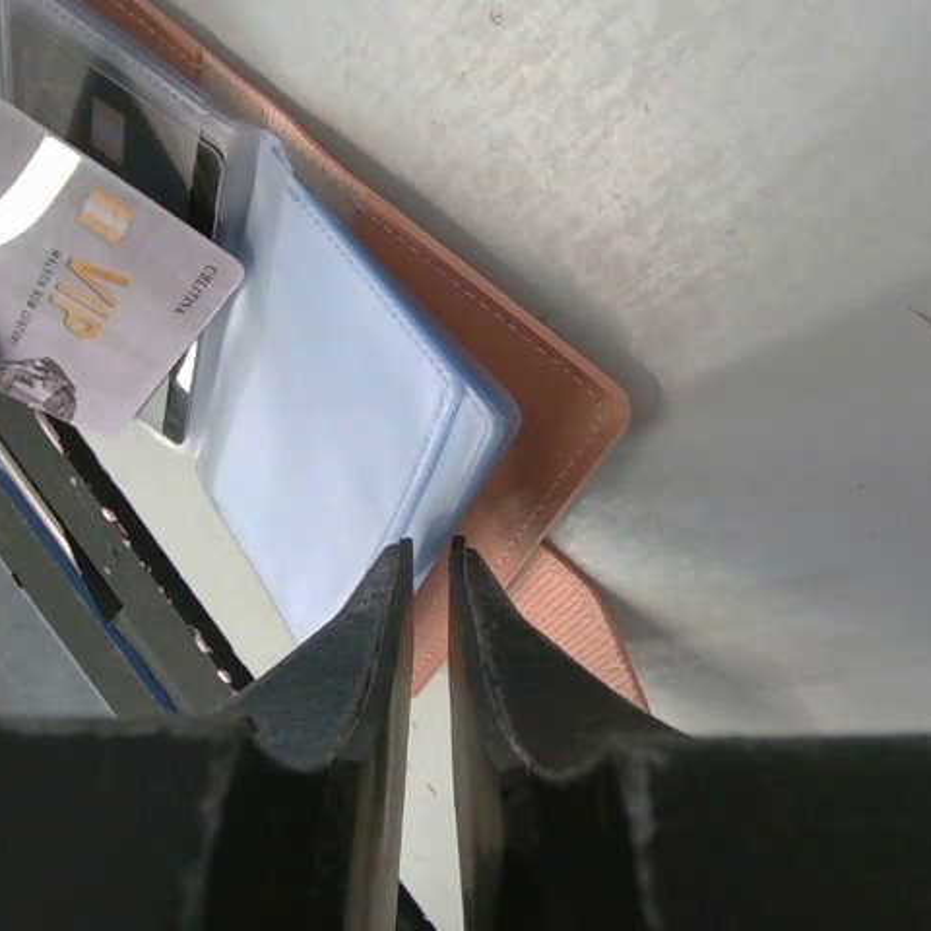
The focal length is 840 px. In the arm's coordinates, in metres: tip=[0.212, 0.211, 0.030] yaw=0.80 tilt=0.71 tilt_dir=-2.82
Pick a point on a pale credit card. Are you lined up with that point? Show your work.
Pale credit card: at (72, 270)
Spot straight below the gripper: (474, 521)
Offset right in the image ≈ -0.090 m
Offset up in the image ≈ 0.035 m
Image right, in the arm's axes = (cos(yaw), sin(yaw)) = (cos(0.80), sin(0.80)) = (0.697, 0.717)
Image up, in the arm's axes = (-sin(yaw), cos(yaw)) = (-0.717, 0.697)
Move = offset right × image right + offset up × image up = -0.090 × (0.697, 0.717) + 0.035 × (-0.717, 0.697) = (-0.088, -0.040) m
Goal = tip + move = (0.212, 0.211) + (-0.088, -0.040) = (0.124, 0.171) m
Distance to move = √((-0.088)² + (-0.040)²) = 0.097 m
Lined up (within 0.02 m)? 0.097 ≥ 0.02, so no
